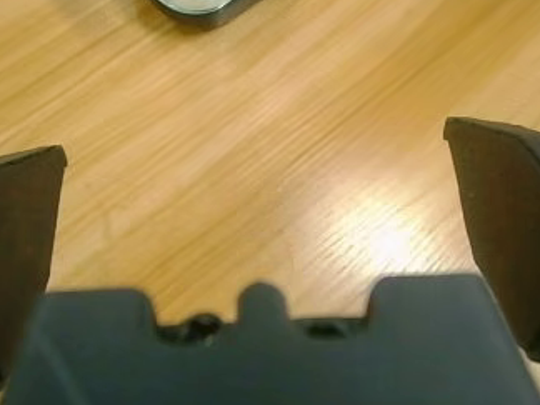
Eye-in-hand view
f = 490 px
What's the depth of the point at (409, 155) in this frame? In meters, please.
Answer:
0.329 m
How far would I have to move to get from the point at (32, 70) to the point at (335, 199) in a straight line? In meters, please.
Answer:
0.206 m
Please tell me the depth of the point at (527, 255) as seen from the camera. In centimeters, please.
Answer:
9.2 cm
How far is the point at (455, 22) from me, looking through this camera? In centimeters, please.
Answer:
36.0 cm
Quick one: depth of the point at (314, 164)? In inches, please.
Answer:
12.5 in
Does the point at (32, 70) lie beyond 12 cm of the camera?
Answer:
yes
